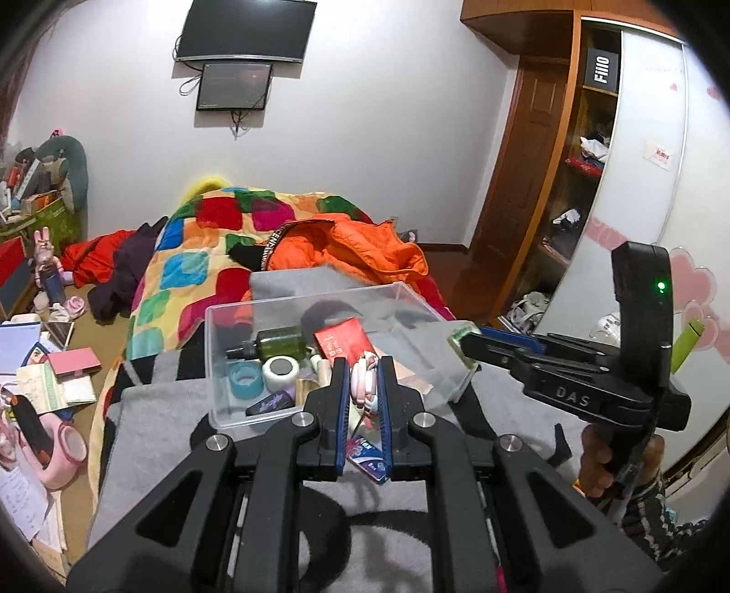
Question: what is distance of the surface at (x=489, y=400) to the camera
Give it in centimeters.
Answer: around 30.8 cm

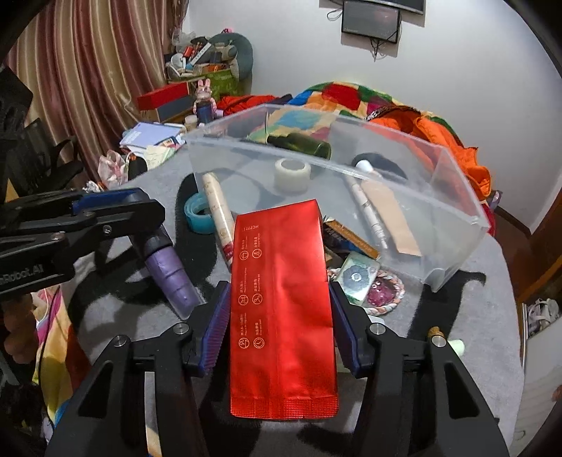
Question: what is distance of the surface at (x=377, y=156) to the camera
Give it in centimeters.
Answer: around 24.5 cm

